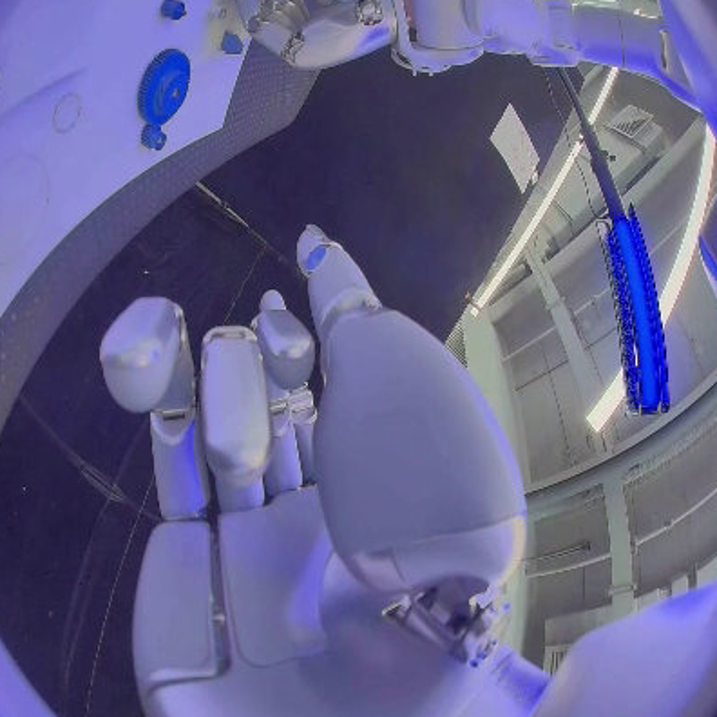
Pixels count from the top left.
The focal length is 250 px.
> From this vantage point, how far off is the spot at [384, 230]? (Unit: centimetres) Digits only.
98.8
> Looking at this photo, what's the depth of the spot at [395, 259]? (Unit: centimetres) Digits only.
104.9
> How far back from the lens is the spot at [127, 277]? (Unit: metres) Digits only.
0.522
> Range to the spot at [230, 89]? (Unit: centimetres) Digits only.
22.3
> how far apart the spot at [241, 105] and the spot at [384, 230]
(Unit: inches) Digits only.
30.7
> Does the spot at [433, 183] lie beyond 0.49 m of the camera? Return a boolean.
True
